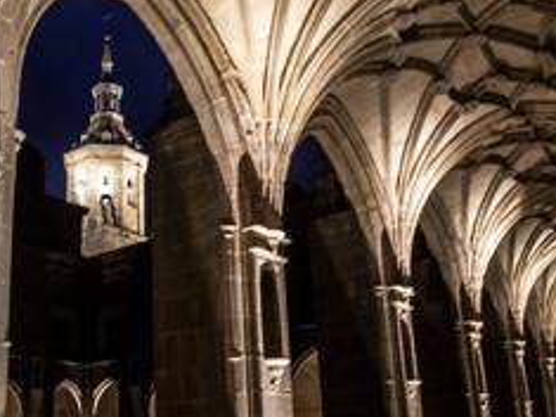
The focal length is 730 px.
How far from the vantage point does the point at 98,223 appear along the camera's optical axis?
35.9 meters

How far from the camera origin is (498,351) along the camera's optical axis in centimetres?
2102

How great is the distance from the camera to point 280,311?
940cm

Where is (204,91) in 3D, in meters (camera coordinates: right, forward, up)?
(-1.00, 9.90, 1.59)

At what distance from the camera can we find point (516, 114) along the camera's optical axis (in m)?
14.7

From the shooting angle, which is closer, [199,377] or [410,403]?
[199,377]

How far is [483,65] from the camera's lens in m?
13.1

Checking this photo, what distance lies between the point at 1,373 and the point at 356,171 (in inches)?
346

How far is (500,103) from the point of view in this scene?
46.3 ft

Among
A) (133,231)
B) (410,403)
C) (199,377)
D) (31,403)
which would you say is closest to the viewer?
(199,377)

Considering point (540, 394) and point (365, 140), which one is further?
point (540, 394)

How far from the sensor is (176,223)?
10.4 m

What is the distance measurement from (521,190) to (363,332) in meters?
7.19

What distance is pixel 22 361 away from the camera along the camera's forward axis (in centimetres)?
1888

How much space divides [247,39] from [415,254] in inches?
367

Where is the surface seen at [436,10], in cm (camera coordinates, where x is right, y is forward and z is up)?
(242, 1130, 303)

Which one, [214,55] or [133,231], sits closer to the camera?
[214,55]

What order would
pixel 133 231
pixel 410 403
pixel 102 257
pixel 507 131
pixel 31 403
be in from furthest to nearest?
pixel 133 231
pixel 102 257
pixel 31 403
pixel 507 131
pixel 410 403

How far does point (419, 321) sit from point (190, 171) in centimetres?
848

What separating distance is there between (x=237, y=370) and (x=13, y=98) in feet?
13.6

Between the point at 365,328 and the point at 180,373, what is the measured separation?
504 cm

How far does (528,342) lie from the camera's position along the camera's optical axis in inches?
946

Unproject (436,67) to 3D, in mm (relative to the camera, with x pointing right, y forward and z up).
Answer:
(2709, 12646, 2414)
